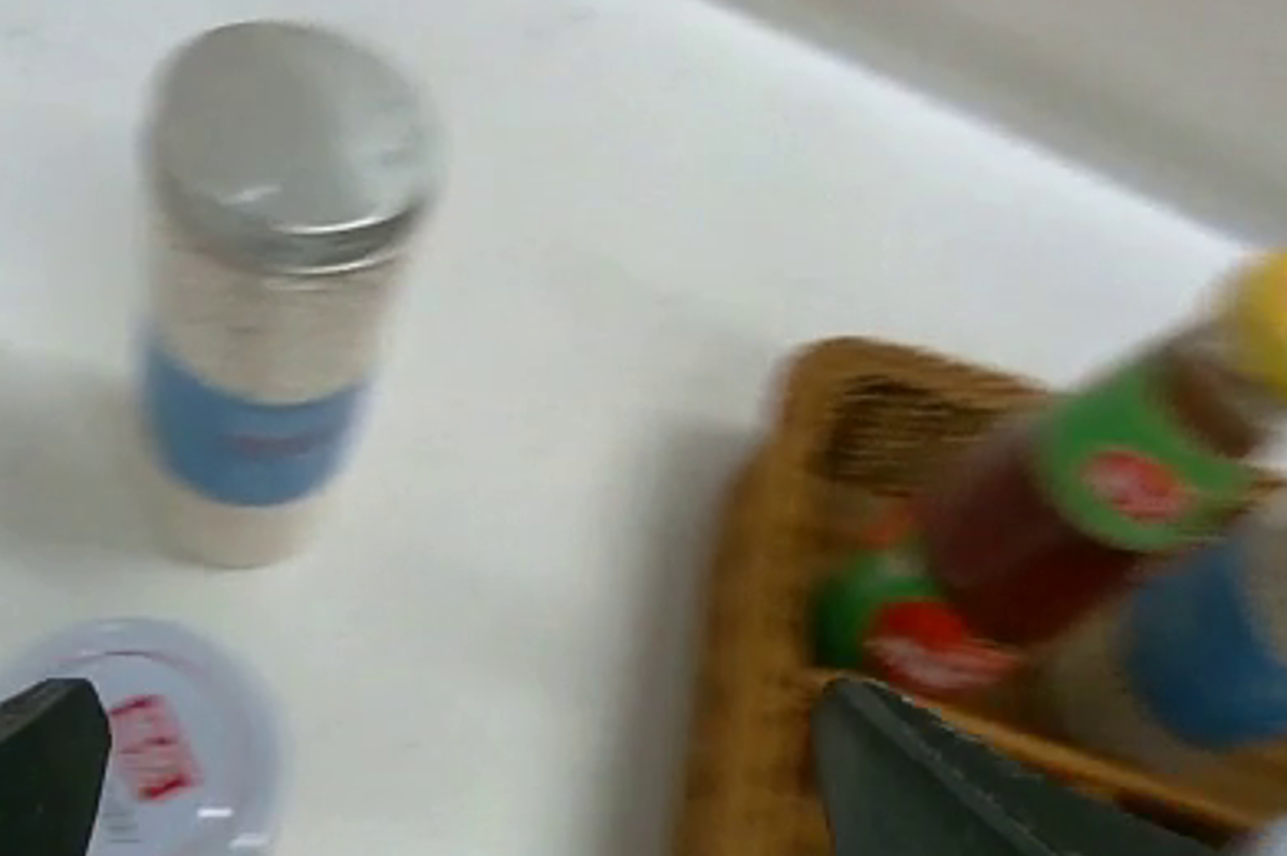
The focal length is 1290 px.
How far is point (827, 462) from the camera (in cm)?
42.9
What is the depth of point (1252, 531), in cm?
34.8
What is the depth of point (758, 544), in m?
0.356
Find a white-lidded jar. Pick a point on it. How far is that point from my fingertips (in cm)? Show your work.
Where the fingertips would meet: pixel (455, 711), depth ≈ 14.9 cm
White-lidded jar: pixel (291, 146), depth ≈ 25.7 cm
Forward = object depth - fingertip depth = 25.7 - 14.9 = 10.8 cm
Right of the fingertips ≈ -3.6 cm
Down from the fingertips ≈ -10.1 cm
Straight-line distance = sqrt(forward^2 + right^2 + down^2) = sqrt(10.8^2 + (-3.6)^2 + (-10.1)^2) = 15.2 cm
